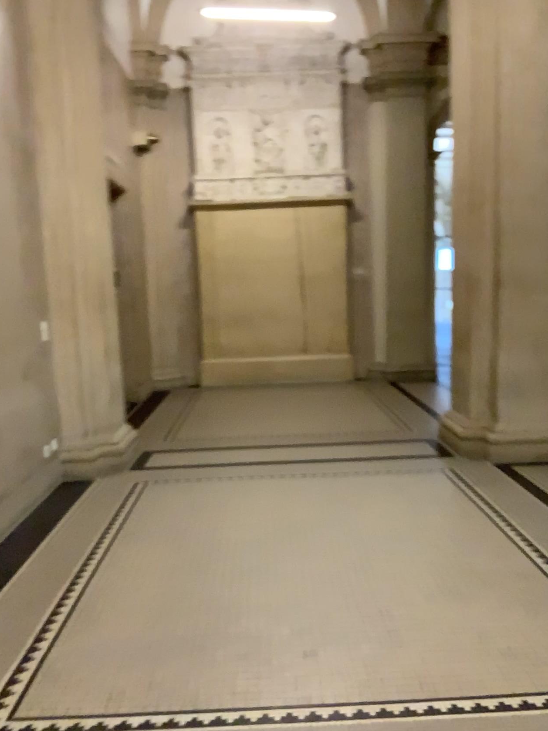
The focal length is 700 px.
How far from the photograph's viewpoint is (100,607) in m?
3.19

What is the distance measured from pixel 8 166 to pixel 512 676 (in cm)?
418

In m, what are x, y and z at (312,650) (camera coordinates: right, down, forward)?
(0.15, 1.12, 2.74)

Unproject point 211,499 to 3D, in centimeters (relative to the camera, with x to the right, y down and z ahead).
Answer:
(-42, 90, 472)

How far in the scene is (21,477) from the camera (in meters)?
4.62

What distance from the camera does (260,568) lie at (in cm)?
356

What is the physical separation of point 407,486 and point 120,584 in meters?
2.23

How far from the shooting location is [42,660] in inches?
108

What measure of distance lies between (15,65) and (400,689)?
183 inches

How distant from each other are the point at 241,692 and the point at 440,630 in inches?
34.7

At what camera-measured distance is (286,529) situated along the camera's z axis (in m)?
4.12

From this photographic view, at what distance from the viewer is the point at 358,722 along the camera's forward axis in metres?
2.28

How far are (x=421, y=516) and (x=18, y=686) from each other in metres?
2.50

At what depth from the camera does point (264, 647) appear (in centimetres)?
278

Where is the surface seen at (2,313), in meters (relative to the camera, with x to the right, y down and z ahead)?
(-1.68, -0.32, 4.36)

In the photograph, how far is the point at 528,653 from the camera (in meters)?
2.64

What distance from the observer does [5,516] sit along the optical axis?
423 cm
